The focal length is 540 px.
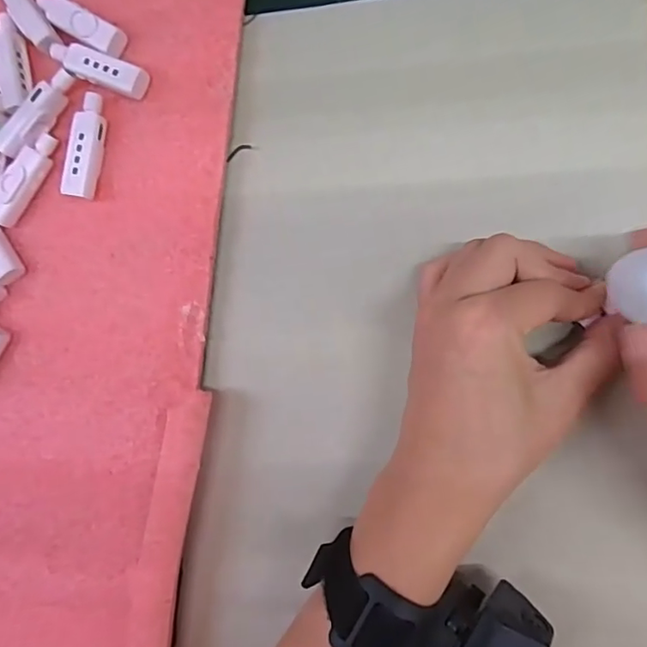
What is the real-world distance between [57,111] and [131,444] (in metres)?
0.188

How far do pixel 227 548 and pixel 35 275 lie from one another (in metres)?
0.185

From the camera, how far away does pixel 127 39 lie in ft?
0.956

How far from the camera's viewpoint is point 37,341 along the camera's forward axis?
0.983 ft

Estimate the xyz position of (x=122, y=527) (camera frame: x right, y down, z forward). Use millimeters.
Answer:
(-105, 106, 284)

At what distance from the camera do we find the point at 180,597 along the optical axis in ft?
0.964

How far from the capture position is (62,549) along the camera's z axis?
29.4 centimetres

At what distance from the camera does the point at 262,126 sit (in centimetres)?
29.2

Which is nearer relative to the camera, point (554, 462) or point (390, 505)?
point (390, 505)

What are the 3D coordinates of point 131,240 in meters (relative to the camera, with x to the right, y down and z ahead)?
(-0.105, -0.045, 0.293)

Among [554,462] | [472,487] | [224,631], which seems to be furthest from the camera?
[224,631]

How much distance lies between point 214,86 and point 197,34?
0.030m

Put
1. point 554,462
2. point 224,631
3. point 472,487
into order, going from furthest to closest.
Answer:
1. point 224,631
2. point 554,462
3. point 472,487

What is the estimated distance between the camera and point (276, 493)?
0.930ft

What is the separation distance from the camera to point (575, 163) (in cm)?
26.5

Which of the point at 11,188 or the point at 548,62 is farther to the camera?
the point at 11,188

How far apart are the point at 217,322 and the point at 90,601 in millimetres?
159

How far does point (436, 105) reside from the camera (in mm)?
280

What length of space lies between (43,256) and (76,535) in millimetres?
154

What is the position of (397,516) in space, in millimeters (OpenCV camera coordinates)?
(31, 80, 226)

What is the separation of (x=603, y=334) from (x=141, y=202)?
241mm

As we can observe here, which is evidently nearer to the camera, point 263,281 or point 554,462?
point 554,462

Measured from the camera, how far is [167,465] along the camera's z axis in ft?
0.883
